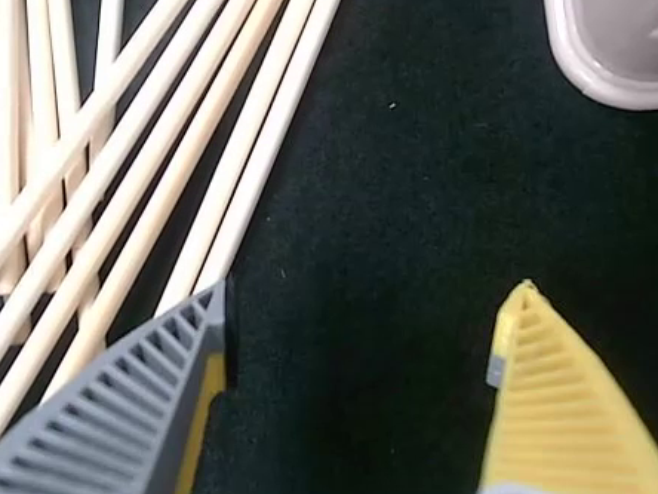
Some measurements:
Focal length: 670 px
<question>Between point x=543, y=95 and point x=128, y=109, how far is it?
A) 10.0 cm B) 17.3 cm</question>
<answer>A)</answer>
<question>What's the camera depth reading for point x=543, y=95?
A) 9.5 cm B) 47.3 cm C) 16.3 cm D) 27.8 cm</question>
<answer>C)</answer>
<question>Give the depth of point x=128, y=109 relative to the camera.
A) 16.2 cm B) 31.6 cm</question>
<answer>A)</answer>
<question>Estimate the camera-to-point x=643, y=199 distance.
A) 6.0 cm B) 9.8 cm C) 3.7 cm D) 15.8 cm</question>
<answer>D)</answer>
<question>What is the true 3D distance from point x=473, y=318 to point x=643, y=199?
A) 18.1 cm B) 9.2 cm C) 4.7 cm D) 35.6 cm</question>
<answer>C)</answer>
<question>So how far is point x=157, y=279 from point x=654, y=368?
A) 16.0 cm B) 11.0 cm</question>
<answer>B)</answer>
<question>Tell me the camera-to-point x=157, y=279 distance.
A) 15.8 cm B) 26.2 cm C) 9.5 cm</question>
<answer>A)</answer>
